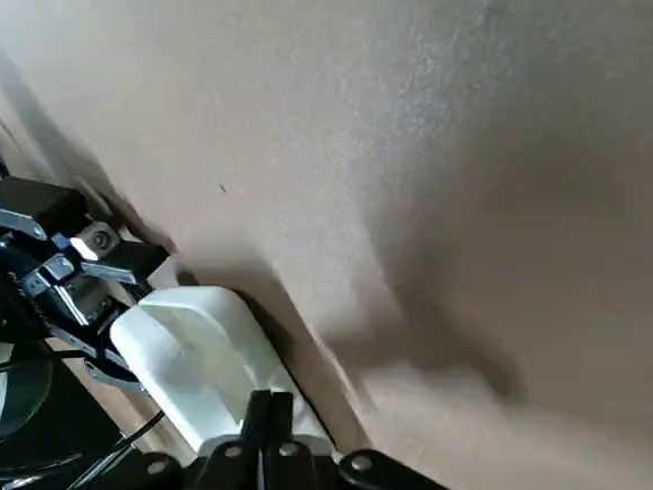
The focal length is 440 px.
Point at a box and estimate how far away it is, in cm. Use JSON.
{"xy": [195, 346], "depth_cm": 17.2}
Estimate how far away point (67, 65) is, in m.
0.16
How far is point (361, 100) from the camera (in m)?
0.09
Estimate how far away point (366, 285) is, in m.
0.12
